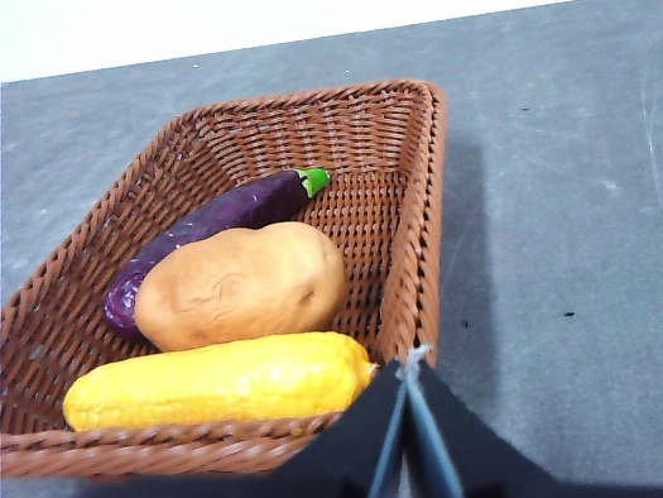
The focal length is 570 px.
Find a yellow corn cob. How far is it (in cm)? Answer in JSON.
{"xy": [216, 382], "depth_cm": 22.0}
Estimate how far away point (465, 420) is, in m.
0.10
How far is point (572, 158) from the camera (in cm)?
40.1
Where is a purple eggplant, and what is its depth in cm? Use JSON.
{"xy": [216, 220], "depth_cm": 30.7}
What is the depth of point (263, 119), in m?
0.40
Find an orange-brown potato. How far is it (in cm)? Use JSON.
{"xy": [241, 285], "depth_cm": 24.0}
